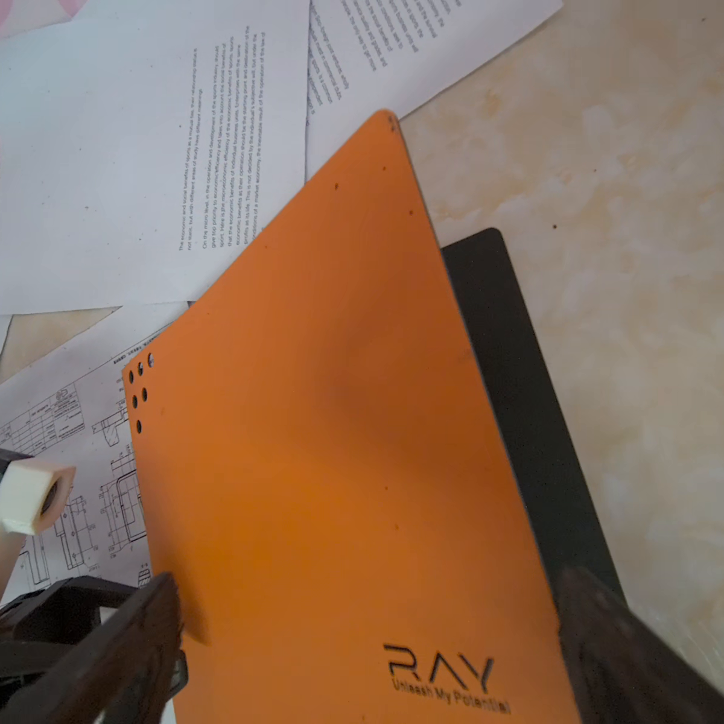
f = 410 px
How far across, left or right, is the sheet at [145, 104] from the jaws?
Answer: Left 162mm.
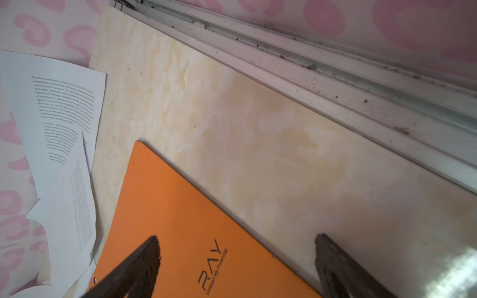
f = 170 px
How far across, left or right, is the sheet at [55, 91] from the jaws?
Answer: Left 342mm.
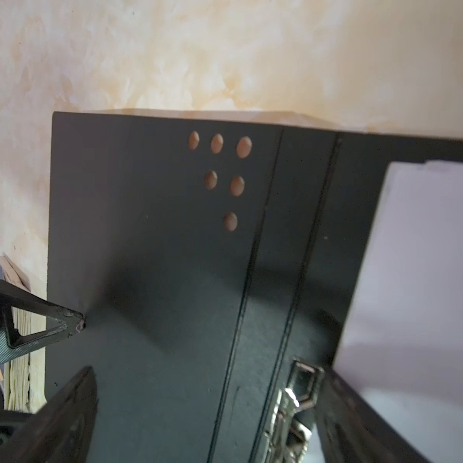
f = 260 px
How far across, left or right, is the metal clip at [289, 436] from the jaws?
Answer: Right 35mm.
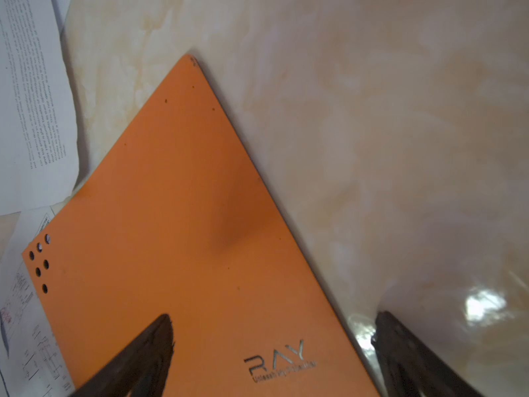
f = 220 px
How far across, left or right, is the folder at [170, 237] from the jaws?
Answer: Left 61mm.
